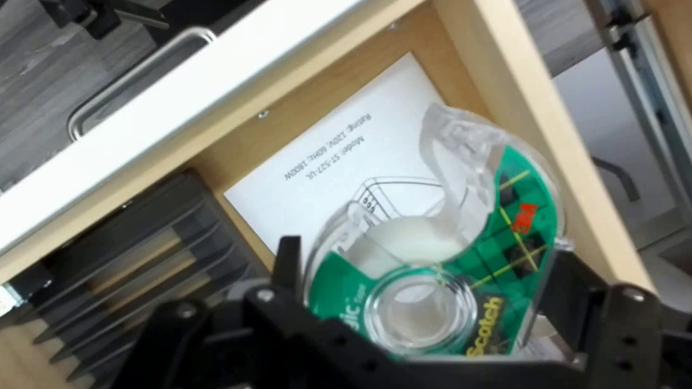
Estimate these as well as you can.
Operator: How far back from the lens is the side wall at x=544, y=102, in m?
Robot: 0.20 m
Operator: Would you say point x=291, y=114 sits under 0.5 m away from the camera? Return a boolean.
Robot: True
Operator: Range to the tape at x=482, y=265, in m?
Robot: 0.15 m
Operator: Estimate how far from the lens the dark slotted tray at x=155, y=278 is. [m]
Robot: 0.30 m
